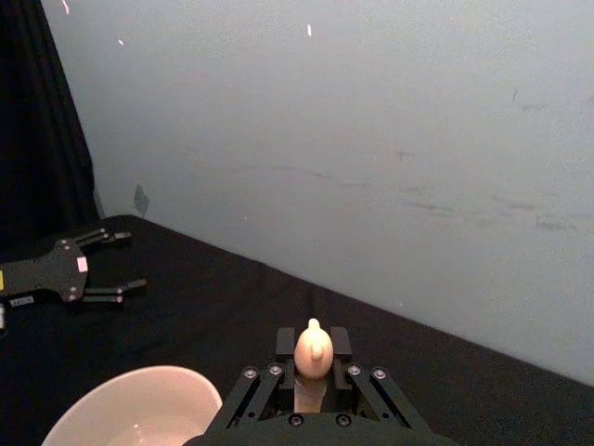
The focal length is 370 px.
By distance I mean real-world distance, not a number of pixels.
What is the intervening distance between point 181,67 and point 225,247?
322 millimetres

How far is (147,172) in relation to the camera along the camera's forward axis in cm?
77.3

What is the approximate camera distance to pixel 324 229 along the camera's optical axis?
0.535 metres

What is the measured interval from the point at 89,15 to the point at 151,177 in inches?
13.02

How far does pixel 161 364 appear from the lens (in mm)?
433

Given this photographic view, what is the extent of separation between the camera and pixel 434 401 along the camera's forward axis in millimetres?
370

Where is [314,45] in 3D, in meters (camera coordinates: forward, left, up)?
(0.449, -0.024, 0.219)

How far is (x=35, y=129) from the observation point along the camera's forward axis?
84.8 cm

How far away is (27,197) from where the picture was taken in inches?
34.72

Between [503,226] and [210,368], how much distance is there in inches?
14.32

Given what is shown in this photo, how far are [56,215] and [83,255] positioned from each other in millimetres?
659

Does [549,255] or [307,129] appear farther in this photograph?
[307,129]

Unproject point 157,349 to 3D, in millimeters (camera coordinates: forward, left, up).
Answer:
(454, 172, -158)

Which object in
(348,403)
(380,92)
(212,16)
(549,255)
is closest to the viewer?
(348,403)

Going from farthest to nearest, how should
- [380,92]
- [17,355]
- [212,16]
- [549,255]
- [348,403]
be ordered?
[212,16], [17,355], [380,92], [549,255], [348,403]

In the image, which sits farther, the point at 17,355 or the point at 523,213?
the point at 17,355

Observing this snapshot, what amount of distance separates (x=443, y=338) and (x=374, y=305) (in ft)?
0.359

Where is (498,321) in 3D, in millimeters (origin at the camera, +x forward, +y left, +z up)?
(424, -239, -114)

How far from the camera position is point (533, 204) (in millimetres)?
363

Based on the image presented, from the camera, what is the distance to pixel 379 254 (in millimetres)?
493

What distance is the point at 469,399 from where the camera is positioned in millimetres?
370

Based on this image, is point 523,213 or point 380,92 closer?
point 523,213

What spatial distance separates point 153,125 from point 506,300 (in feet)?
2.136
